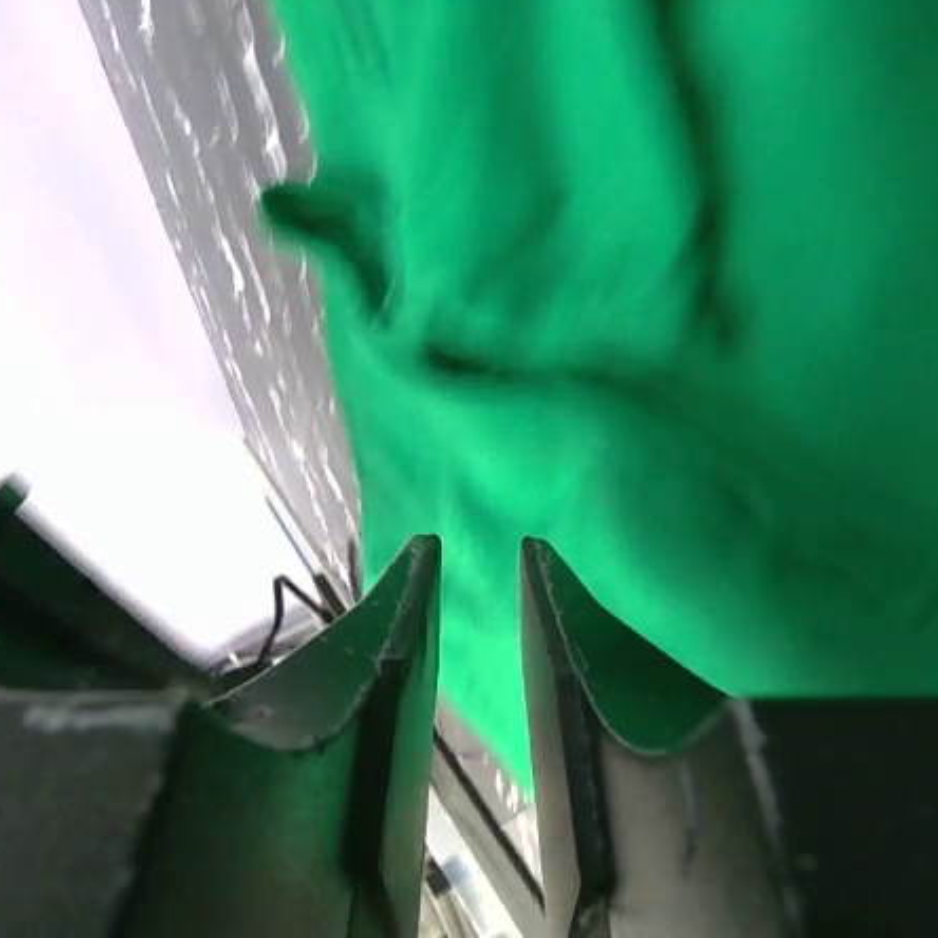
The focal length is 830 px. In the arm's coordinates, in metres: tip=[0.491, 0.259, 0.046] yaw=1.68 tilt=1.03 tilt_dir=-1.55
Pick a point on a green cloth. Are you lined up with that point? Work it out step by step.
Green cloth: pixel (698, 224)
Spot straight below the gripper: (654, 460)
Gap right in the image ≈ 0.001 m
Gap up in the image ≈ 0.054 m
Image right, in the arm's axes = (cos(yaw), sin(yaw)) = (cos(1.68), sin(1.68)) = (-0.109, 0.994)
Image up, in the arm's axes = (-sin(yaw), cos(yaw)) = (-0.994, -0.109)
Move = gap right × image right + gap up × image up = 0.001 × (-0.109, 0.994) + 0.054 × (-0.994, -0.109) = (-0.054, -0.005) m
Target = tip + move = (0.491, 0.259) + (-0.054, -0.005) = (0.437, 0.254) m
Distance to move = √((-0.054)² + (-0.005)²) = 0.054 m
Lined up (within 0.02 m)? 0.054 ≥ 0.02, so no
